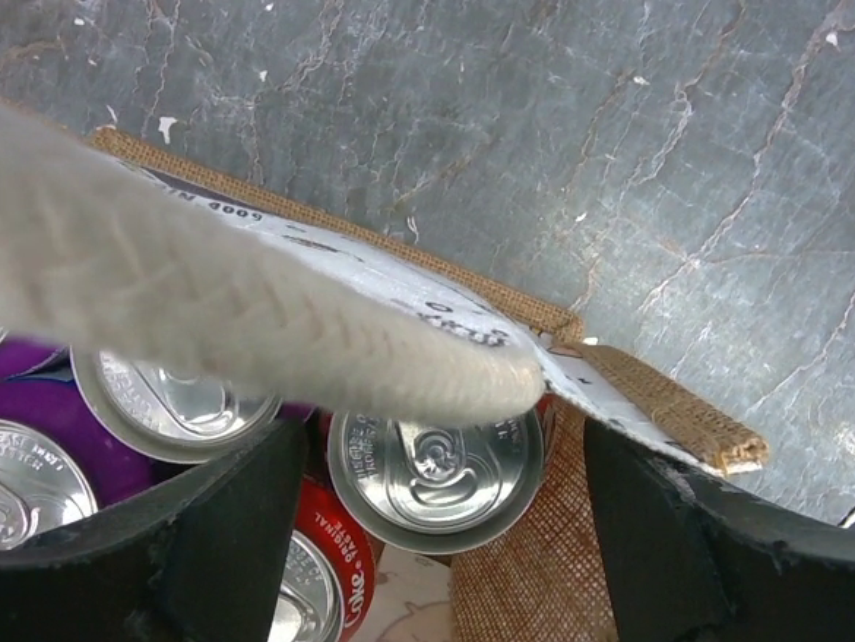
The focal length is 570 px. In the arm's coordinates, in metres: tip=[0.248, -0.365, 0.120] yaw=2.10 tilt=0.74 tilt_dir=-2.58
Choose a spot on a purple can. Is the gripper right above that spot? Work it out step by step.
Purple can: pixel (0, 357)
Spot straight below the gripper: (441, 423)
Offset right in the picture ≈ -0.112 m
Offset up in the picture ≈ 0.018 m
Picture right, in the arm's axes = (cos(yaw), sin(yaw)) = (cos(2.10), sin(2.10)) = (-0.505, 0.863)
Picture up, in the arm's axes = (-sin(yaw), cos(yaw)) = (-0.863, -0.505)
Move = offset right × picture right + offset up × picture up = -0.112 × (-0.505, 0.863) + 0.018 × (-0.863, -0.505) = (0.041, -0.106) m
New position = tip + move = (0.248, -0.365) + (0.041, -0.106) = (0.289, -0.471) m
Distance to move = √(0.041² + (-0.106)²) = 0.114 m
Lined up (within 0.02 m)? 0.114 ≥ 0.02, so no
